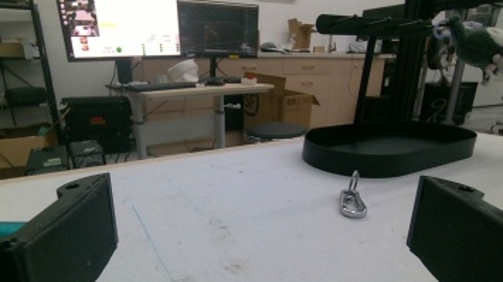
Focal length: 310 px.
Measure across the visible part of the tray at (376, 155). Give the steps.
Actual span ≈ 25.0 cm
Edges: (303, 150), (472, 150)
Span in the image = 472 − 303 = 169 px
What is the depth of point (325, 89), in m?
2.942
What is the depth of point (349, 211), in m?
0.287
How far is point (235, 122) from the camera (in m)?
2.611
